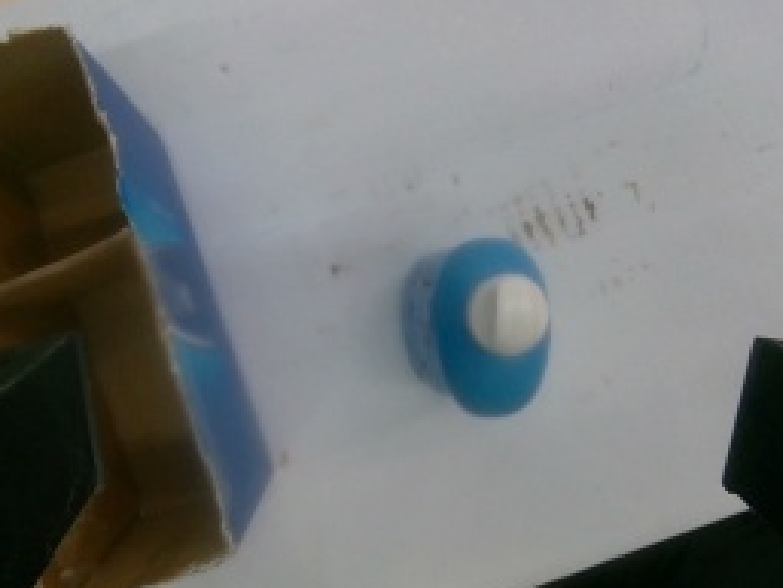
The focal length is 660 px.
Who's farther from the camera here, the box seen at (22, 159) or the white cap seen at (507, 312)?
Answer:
The box.
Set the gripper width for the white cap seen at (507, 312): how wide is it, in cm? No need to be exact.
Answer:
Approximately 3 centimetres.
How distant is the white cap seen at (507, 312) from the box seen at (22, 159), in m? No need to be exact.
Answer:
Approximately 0.33 metres.
